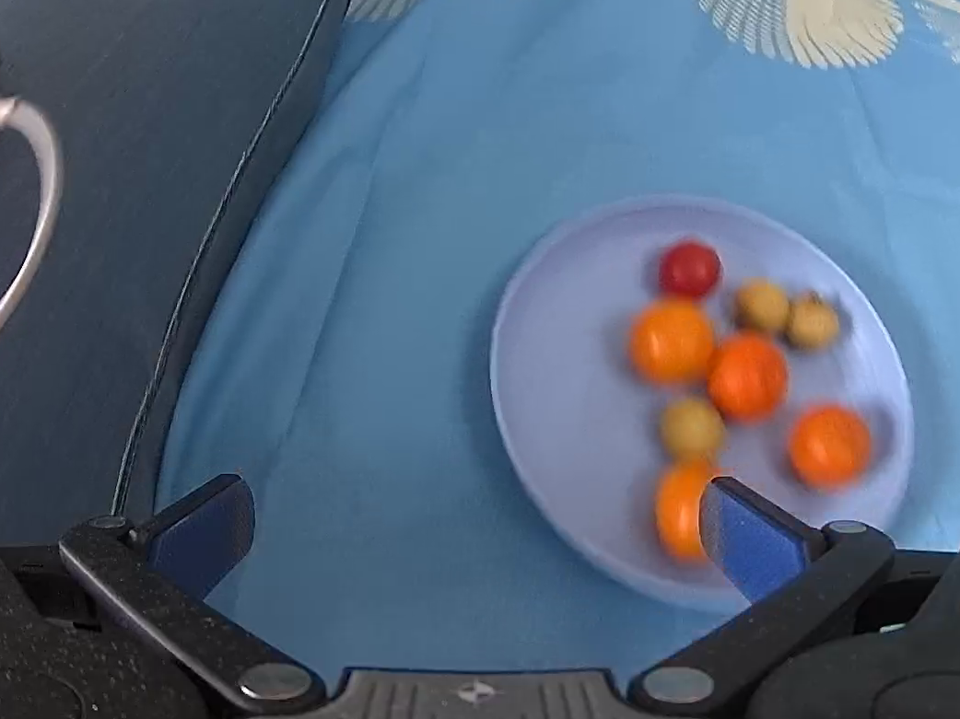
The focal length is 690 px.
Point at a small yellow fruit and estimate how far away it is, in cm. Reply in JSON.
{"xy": [692, 431], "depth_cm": 26.4}
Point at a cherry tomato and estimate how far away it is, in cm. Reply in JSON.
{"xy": [686, 269], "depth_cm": 30.6}
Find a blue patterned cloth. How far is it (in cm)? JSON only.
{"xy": [544, 56], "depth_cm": 40.4}
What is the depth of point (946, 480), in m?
0.269
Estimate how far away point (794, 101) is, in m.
0.400
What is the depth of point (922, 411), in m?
0.291
